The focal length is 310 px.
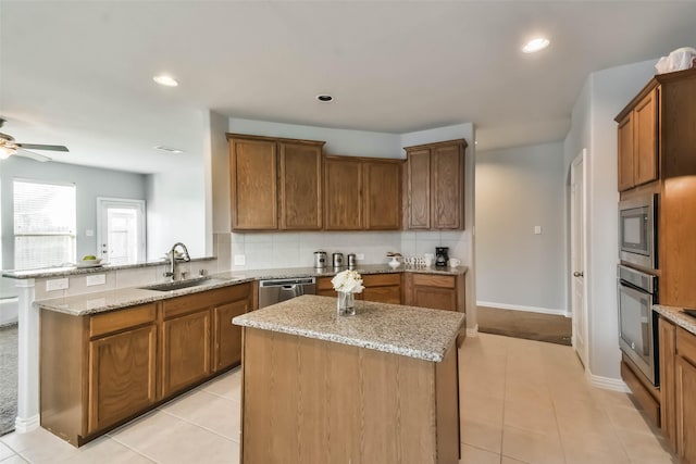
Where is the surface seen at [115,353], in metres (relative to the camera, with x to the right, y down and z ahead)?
(-1.60, 0.84, 2.16)

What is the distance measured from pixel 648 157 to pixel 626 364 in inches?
61.3

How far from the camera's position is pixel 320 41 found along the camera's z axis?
221 centimetres

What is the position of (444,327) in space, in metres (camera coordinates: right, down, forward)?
(0.47, 0.47, 1.54)

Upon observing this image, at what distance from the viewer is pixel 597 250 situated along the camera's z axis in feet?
8.73

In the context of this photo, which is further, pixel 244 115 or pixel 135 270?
pixel 244 115

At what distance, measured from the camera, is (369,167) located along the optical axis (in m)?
4.07

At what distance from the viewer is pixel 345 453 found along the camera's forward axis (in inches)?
57.8

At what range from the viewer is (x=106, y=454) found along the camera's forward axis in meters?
1.95

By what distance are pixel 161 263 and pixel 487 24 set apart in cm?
328

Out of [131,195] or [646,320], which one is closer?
[646,320]

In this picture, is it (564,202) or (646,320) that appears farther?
(564,202)

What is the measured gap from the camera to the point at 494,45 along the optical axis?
2252 mm

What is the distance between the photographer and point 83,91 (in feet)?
9.88

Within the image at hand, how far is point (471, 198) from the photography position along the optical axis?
3.94 metres

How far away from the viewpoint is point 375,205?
410 cm

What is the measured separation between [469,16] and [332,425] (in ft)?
8.04

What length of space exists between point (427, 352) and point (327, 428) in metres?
0.68

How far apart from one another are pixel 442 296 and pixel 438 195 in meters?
1.24

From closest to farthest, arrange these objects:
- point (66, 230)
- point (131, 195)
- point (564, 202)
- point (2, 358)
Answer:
point (2, 358)
point (564, 202)
point (66, 230)
point (131, 195)

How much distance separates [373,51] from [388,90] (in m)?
0.71

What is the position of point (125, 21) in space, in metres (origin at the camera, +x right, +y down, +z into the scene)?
(-1.40, -1.33, 1.97)

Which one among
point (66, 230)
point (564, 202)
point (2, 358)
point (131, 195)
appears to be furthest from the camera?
point (131, 195)
